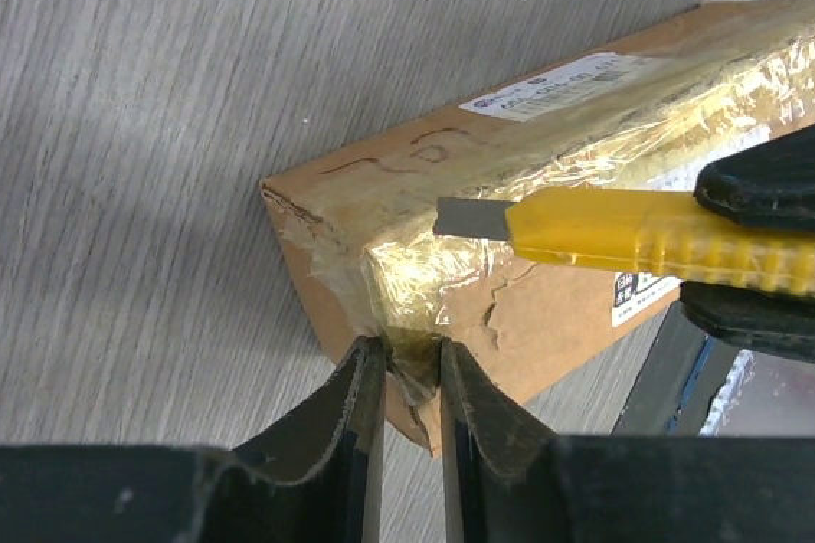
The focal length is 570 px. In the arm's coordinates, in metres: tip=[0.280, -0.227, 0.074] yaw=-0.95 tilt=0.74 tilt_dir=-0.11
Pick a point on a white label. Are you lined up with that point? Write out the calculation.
White label: at (592, 75)
Going straight down, the gripper lands at: (410, 350)
Gap right in the picture ~ 0.091 m
Gap up in the picture ~ 0.069 m
Picture right, in the arm's axes = (cos(yaw), sin(yaw)) = (cos(-0.95), sin(-0.95)) = (0.582, -0.813)
Picture up, in the arm's axes = (-sin(yaw), cos(yaw)) = (0.813, 0.582)
Move = gap right * picture right + gap up * picture up = 0.091 * (0.582, -0.813) + 0.069 * (0.813, 0.582) = (0.109, -0.034) m
Goal = tip + move = (0.280, -0.227) + (0.109, -0.034) = (0.389, -0.261) m
Distance to move = sqrt(0.109**2 + (-0.034)**2) = 0.114 m
Lined up (within 0.02 m)? 0.114 >= 0.02, so no
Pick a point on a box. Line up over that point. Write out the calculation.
Box: at (701, 87)
Going straight down, the gripper lands at: (410, 350)
Gap right in the picture ~ 0.094 m
Gap up in the picture ~ 0.066 m
Picture right, in the arm's axes = (cos(yaw), sin(yaw)) = (cos(-0.95), sin(-0.95)) = (0.582, -0.813)
Picture up, in the arm's axes = (-sin(yaw), cos(yaw)) = (0.813, 0.582)
Move = gap right * picture right + gap up * picture up = 0.094 * (0.582, -0.813) + 0.066 * (0.813, 0.582) = (0.108, -0.038) m
Goal = tip + move = (0.280, -0.227) + (0.108, -0.038) = (0.388, -0.265) m
Distance to move = sqrt(0.108**2 + (-0.038)**2) = 0.114 m
Already lined up (within 0.02 m)? 0.114 >= 0.02, so no
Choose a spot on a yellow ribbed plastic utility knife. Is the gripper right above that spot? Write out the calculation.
Yellow ribbed plastic utility knife: at (660, 234)
Going straight down, the gripper lands at: (410, 350)
Gap right in the picture ~ 0.010 m
Gap up in the picture ~ 0.045 m
Picture right, in the arm's axes = (cos(yaw), sin(yaw)) = (cos(-0.95), sin(-0.95)) = (0.582, -0.813)
Picture up, in the arm's axes = (-sin(yaw), cos(yaw)) = (0.813, 0.582)
Move = gap right * picture right + gap up * picture up = 0.010 * (0.582, -0.813) + 0.045 * (0.813, 0.582) = (0.042, 0.018) m
Goal = tip + move = (0.280, -0.227) + (0.042, 0.018) = (0.322, -0.209) m
Distance to move = sqrt(0.042**2 + 0.018**2) = 0.046 m
Lined up (within 0.02 m)? 0.046 >= 0.02, so no
